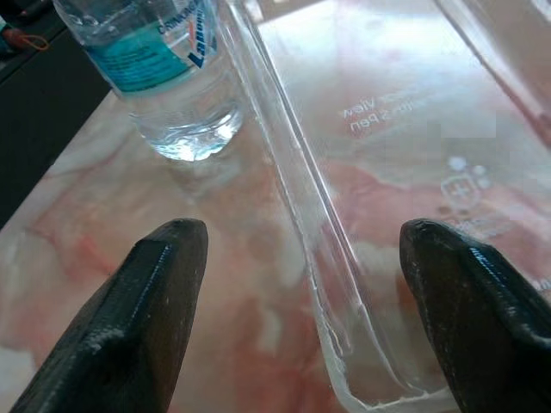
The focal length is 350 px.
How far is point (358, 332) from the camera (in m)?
0.106
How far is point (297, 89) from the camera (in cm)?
18.3
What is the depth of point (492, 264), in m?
0.066
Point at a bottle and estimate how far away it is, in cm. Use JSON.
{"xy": [156, 49], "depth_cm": 12.5}
